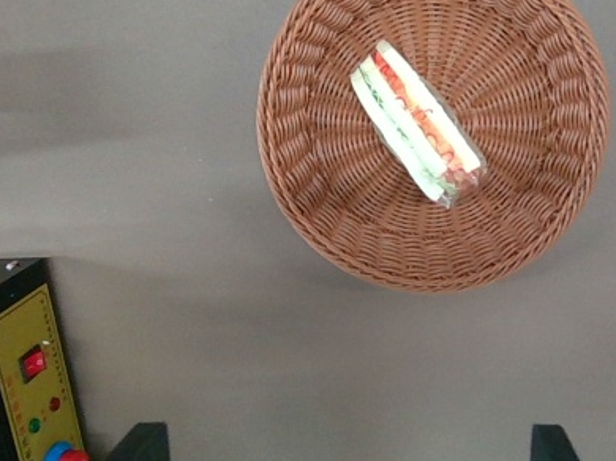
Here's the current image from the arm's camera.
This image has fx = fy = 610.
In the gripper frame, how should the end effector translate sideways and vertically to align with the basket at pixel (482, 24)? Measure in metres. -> The gripper should go 0.084 metres to the right and 0.172 metres up.
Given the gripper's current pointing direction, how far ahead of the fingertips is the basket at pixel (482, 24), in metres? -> Close to 0.393 metres.
